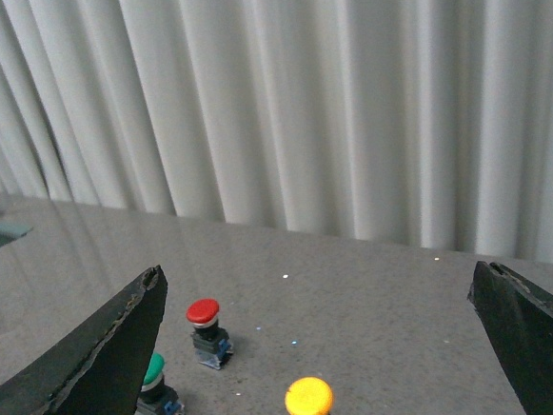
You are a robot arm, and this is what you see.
width of the red-capped button at (203, 310)? Answer in a sentence.
The breadth of the red-capped button at (203, 310) is about 3.6 cm.
